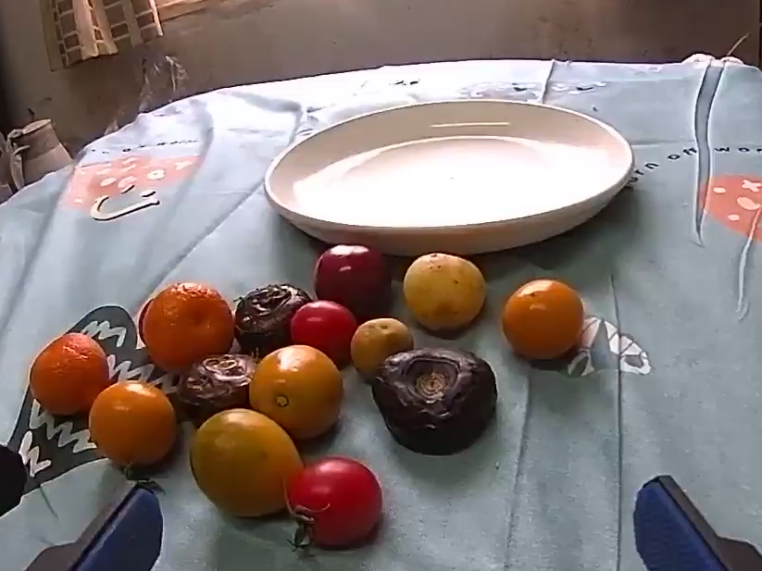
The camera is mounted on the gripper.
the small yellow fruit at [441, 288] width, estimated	1.5 in
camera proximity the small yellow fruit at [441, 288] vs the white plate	the small yellow fruit
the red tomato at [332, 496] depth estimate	7.0 in
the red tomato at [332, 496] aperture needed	1.2 in
